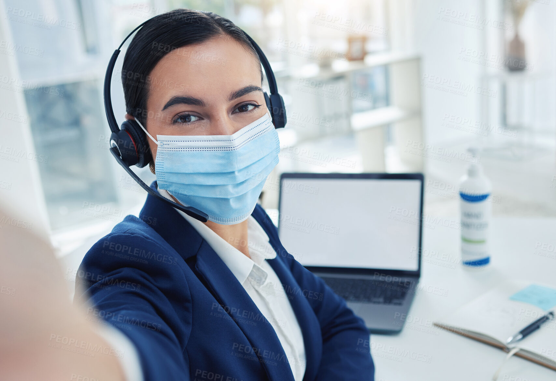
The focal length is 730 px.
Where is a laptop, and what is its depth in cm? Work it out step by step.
Location: (358, 238)
Endpoints: (299, 172), (410, 305)
Apparent size = √((410 − 299)² + (305 − 172)²) = 173 px
True size ≈ 29.5 cm
Depth = focal length × true size / apparent size = 730 × 29.5 / 173 = 124.5 cm
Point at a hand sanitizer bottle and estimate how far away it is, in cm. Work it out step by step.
Location: (475, 214)
Endpoints: (474, 147), (475, 266)
Apparent size = √((475 − 474)² + (266 − 147)²) = 119 px
True size ≈ 19.9 cm
Depth = focal length × true size / apparent size = 730 × 19.9 / 119 = 122.1 cm
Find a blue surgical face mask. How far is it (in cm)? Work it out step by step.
Location: (218, 169)
Endpoints: (156, 178), (277, 160)
Apparent size = √((277 − 156)² + (178 − 160)²) = 122 px
True size ≈ 15.8 cm
Depth = focal length × true size / apparent size = 730 × 15.8 / 122 = 94.5 cm
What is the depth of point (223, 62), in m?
0.903
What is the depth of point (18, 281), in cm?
54.9
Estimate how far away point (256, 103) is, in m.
0.961
